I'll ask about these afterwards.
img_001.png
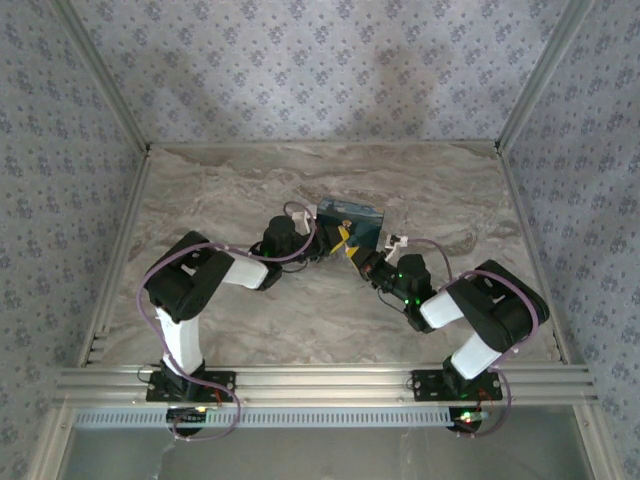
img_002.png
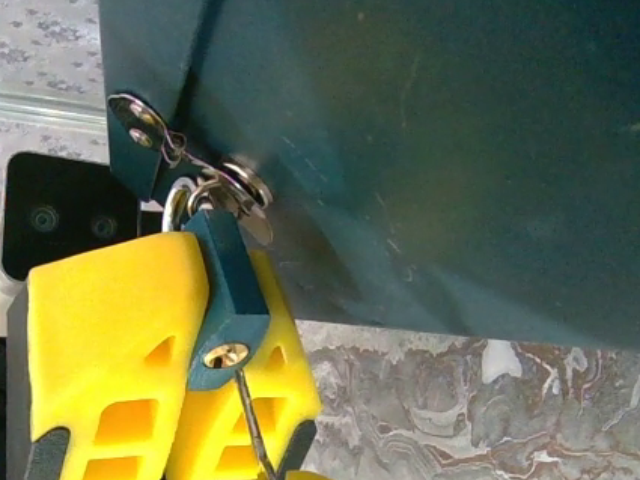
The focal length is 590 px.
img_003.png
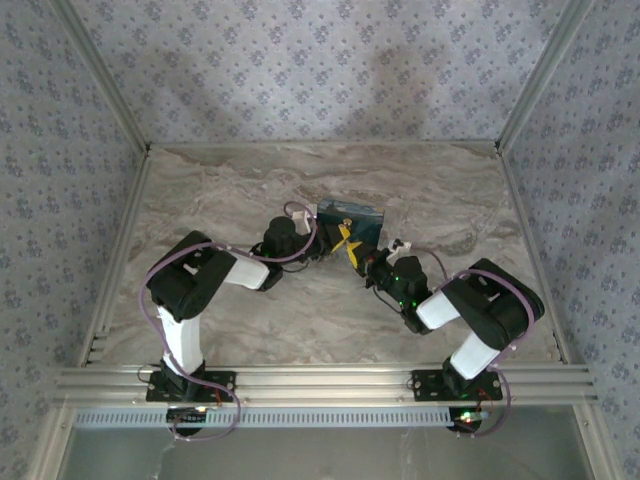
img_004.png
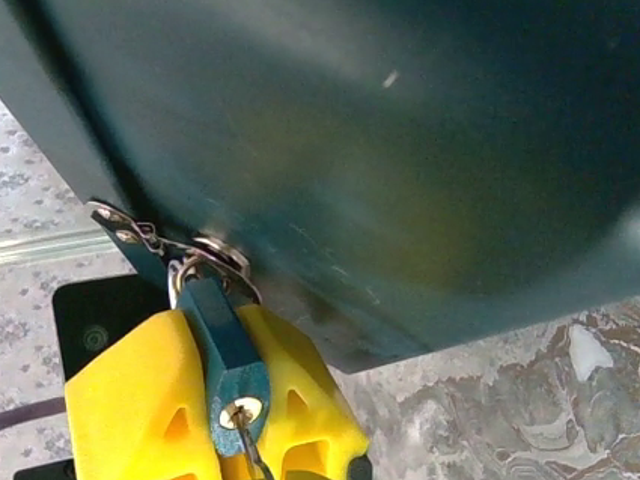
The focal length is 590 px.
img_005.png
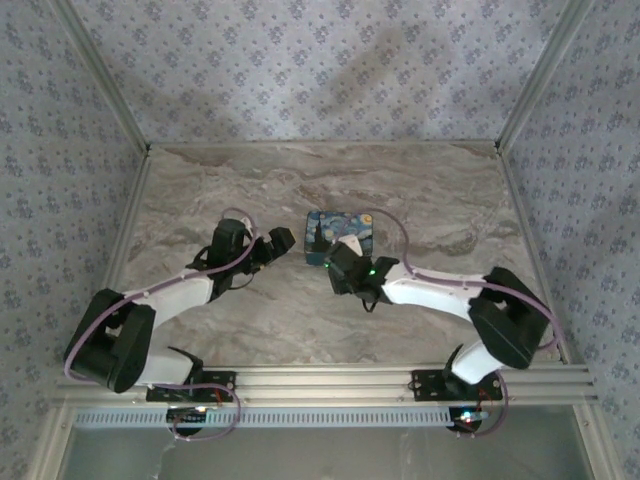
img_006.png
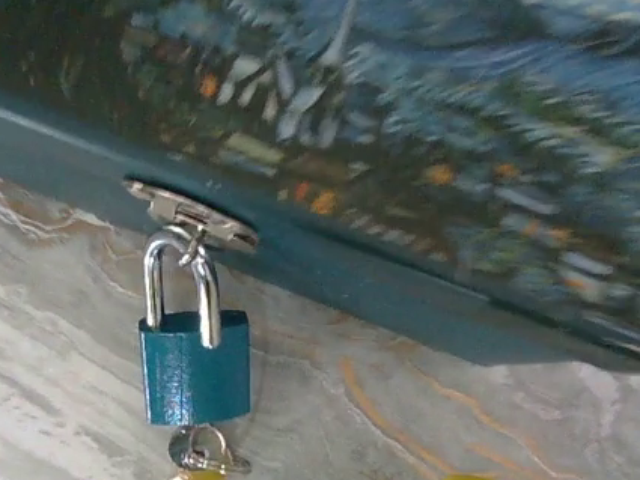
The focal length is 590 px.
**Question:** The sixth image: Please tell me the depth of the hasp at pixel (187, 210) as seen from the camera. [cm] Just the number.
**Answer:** 9.5

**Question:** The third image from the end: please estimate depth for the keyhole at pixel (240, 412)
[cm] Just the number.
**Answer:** 10.1

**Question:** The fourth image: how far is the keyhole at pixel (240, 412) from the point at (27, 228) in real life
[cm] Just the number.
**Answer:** 82.0

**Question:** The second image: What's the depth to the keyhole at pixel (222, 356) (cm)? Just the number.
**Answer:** 10.3

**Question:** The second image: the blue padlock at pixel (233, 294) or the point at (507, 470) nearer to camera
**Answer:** blue padlock at pixel (233, 294)

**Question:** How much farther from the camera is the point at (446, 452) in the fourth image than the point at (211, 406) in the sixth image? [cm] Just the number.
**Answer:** 21.5

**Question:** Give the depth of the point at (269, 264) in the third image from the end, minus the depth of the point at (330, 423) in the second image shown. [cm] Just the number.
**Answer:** -23.9

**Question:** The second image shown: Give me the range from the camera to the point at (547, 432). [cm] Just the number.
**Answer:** 17.8

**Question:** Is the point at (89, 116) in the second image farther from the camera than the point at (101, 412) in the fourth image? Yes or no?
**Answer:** yes

